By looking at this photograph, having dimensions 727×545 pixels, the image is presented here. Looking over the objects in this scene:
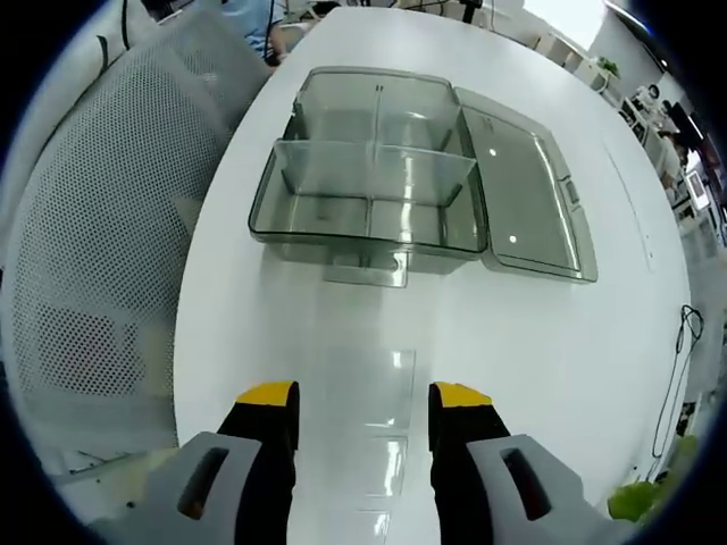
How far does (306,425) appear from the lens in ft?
0.394

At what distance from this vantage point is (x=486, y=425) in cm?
6.5

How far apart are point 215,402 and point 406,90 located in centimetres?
27.5

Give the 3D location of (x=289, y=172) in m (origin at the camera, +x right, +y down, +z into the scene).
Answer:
(-0.046, -0.064, 0.131)

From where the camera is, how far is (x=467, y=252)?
0.328ft

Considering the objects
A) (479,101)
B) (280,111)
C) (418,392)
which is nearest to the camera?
(418,392)

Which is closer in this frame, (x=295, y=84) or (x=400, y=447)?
(x=400, y=447)

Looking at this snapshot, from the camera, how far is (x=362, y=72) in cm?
14.1

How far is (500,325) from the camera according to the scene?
13.8cm

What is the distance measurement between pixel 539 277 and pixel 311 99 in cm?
22.2

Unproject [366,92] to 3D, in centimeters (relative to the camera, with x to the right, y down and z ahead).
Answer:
(0.1, -15.8, 16.0)

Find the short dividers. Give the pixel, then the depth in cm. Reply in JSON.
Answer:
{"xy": [384, 391], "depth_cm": 12.7}

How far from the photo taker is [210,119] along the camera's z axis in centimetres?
16.8

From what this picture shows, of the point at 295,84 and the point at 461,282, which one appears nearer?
the point at 461,282

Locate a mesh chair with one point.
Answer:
(102, 226)

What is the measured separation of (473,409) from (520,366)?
86 mm

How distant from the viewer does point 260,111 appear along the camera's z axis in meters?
0.183

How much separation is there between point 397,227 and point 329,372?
0.098 m

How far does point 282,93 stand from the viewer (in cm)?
19.2
